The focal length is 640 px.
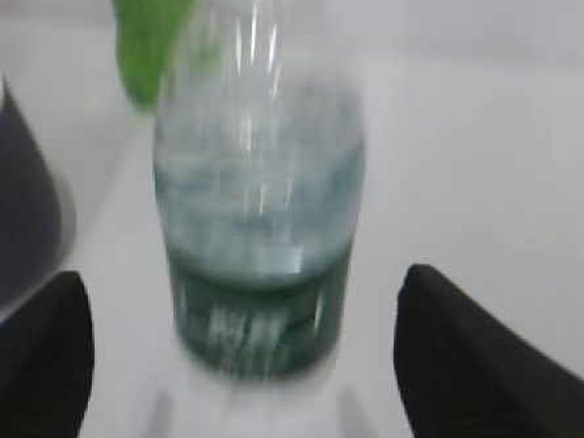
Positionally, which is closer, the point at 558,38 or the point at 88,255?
the point at 88,255

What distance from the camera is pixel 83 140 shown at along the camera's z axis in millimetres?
326

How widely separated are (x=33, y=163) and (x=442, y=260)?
164mm

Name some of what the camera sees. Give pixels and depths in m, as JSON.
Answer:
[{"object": "cestbon", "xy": [260, 198], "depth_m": 0.148}]

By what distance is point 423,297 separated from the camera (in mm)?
109

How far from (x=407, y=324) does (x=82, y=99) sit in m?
0.291

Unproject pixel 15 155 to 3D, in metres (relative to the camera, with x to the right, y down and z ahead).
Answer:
(-0.095, -0.022, 0.216)

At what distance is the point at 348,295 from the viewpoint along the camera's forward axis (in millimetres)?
253

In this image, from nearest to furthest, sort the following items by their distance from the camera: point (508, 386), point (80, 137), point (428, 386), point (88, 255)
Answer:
1. point (508, 386)
2. point (428, 386)
3. point (88, 255)
4. point (80, 137)

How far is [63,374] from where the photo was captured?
102 millimetres

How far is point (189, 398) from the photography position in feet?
0.719

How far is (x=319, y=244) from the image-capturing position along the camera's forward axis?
6.27 inches

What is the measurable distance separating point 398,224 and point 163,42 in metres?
0.148

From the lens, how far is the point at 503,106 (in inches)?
13.79

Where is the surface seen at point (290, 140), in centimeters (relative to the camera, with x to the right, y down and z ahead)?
(0.0, -1.8, 14.5)

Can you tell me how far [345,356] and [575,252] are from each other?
0.109m

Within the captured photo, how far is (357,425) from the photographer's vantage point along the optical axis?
8.40 inches

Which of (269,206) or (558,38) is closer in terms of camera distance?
(269,206)
